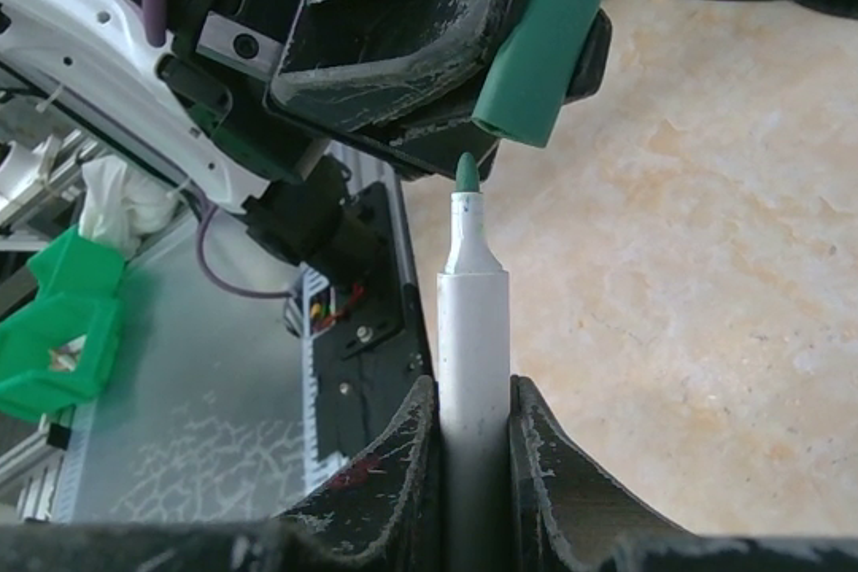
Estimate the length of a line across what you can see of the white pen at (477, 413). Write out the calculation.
Actual size ≈ 1.1 cm
Endpoints: (439, 414), (507, 413)
Size in pixels = √((507 - 439)² + (414 - 413)²) = 68 px
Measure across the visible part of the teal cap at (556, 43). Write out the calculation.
Actual size ≈ 1.1 cm
Endpoints: (515, 27), (580, 53)
Size in pixels = √((580 - 515)² + (53 - 27)²) = 70 px
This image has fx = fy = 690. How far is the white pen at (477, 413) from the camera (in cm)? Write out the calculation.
Distance = focal length · actual size / size in pixels = 690 · 1.1 / 68 = 11.2 cm
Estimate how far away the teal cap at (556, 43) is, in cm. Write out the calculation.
Distance = focal length · actual size / size in pixels = 690 · 1.1 / 70 = 10.8 cm
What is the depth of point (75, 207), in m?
1.351
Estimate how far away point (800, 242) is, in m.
0.428
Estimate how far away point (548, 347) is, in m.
0.499
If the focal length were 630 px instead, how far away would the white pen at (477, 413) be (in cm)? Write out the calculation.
Distance = focal length · actual size / size in pixels = 630 · 1.1 / 68 = 10.2 cm
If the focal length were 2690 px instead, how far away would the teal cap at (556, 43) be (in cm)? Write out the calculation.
Distance = focal length · actual size / size in pixels = 2690 · 1.1 / 70 = 42.3 cm
